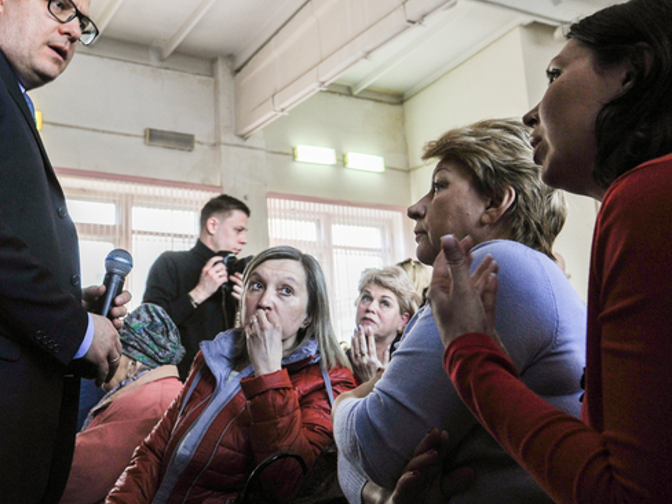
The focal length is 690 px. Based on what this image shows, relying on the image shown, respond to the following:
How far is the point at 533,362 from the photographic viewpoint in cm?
103

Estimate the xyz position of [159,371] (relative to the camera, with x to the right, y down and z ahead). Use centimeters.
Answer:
(-60, 41, 233)

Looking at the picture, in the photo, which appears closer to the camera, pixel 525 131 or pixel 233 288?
pixel 525 131

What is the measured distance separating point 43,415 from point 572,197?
588cm

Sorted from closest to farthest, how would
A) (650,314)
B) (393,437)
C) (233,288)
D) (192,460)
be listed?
(650,314), (393,437), (192,460), (233,288)

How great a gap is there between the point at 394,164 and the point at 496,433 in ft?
24.6

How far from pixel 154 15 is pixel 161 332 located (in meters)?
4.59

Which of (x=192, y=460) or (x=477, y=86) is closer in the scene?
(x=192, y=460)

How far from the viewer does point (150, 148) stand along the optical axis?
21.8 feet

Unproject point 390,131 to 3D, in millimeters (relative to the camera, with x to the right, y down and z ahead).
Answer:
(628, -1408, 8168)

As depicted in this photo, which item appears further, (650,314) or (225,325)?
(225,325)

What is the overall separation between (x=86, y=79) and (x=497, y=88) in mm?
3887

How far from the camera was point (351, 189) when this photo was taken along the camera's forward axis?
25.5ft

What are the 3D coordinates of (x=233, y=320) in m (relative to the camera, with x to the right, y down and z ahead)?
(-0.52, 0.34, 3.49)

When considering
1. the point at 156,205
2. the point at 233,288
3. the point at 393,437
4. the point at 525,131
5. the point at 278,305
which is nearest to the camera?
the point at 393,437

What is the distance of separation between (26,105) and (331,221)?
642 centimetres

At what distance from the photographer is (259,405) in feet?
5.49

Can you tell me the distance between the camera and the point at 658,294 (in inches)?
25.5

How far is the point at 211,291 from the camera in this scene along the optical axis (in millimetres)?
3522

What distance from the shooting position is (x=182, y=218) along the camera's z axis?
6820 millimetres

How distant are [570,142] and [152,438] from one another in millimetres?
1449

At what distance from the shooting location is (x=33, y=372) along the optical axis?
3.74 ft

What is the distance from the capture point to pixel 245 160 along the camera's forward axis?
23.2ft
